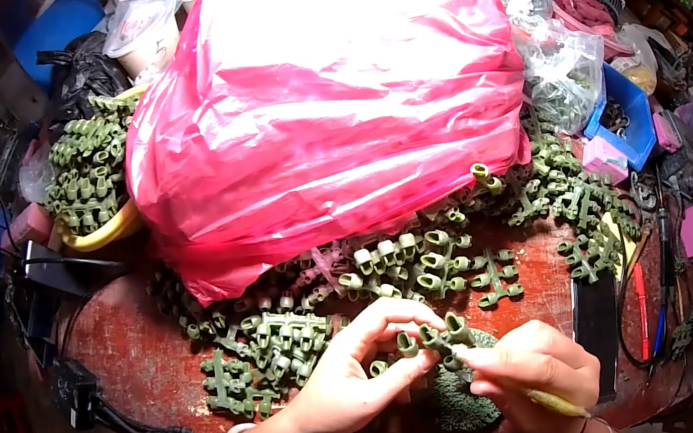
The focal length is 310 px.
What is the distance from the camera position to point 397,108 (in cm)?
22.7

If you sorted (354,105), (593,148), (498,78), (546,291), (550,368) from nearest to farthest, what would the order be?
(550,368), (354,105), (498,78), (546,291), (593,148)

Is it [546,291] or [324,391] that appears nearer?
[324,391]

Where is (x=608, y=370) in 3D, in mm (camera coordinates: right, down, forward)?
(312, 179, 238)

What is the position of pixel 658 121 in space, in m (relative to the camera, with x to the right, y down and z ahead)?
(0.525, -0.200, 0.313)

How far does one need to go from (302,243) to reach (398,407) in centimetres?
18.3

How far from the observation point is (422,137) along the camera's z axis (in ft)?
0.78

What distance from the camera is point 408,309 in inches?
7.89

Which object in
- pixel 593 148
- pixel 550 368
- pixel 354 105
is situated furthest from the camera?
pixel 593 148

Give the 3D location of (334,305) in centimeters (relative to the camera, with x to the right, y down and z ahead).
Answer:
(-1.3, 8.7, 29.6)

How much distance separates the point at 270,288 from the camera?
0.30 meters

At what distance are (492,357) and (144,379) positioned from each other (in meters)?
0.38

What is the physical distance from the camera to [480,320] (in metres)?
0.29

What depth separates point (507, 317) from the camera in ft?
0.94

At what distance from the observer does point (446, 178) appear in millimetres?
252

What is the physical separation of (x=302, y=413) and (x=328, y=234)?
139 millimetres

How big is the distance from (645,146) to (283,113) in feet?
1.72

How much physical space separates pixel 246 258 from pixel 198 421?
20.3 centimetres

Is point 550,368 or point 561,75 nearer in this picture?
point 550,368

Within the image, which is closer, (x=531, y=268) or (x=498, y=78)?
(x=498, y=78)

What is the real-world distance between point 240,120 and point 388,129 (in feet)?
0.35

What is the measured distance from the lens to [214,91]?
0.600 feet

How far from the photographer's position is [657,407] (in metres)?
0.20
